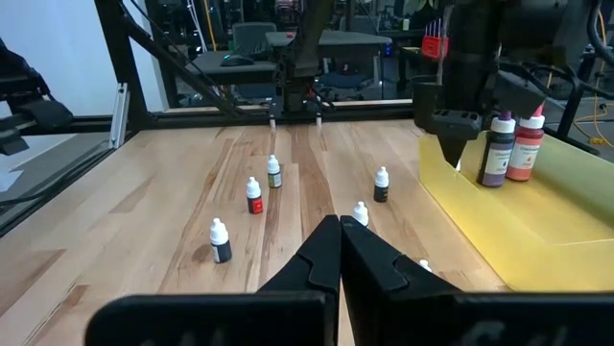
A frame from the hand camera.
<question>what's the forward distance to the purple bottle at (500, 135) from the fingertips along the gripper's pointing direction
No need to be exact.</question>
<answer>Around 0.32 metres to go.</answer>
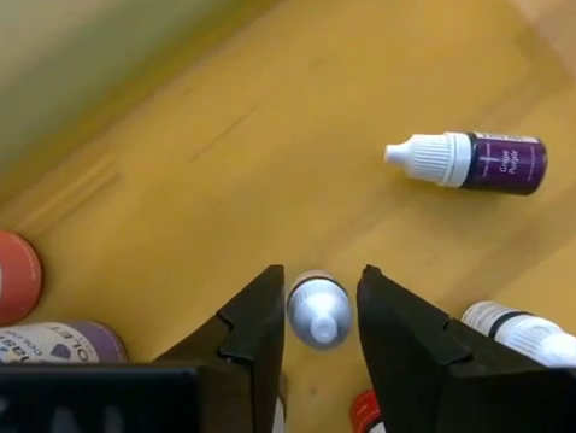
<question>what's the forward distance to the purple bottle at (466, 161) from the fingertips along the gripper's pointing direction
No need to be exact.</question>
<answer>Around 0.02 metres to go.</answer>
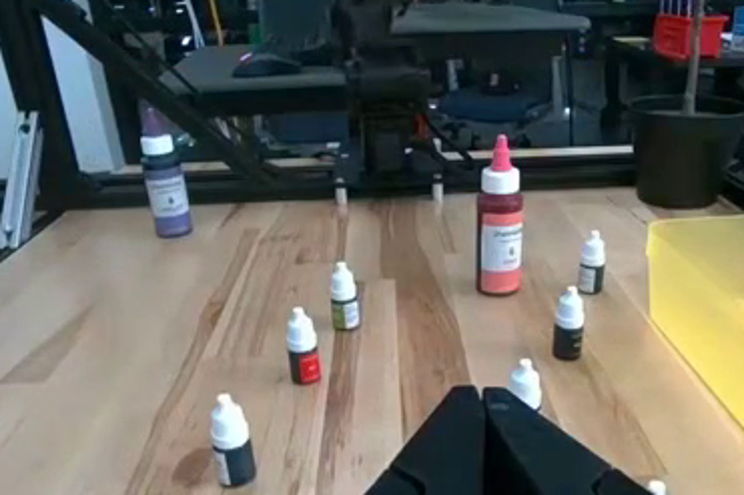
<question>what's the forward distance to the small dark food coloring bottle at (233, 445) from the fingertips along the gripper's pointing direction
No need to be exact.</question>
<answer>Around 0.18 metres to go.</answer>
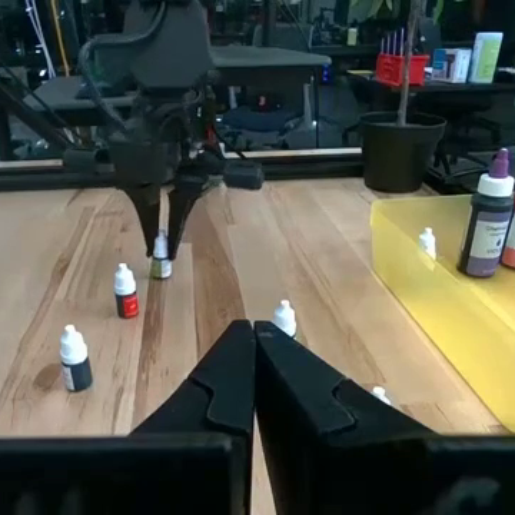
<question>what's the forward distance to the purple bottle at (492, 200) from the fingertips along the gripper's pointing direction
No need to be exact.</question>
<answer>Around 0.32 metres to go.</answer>
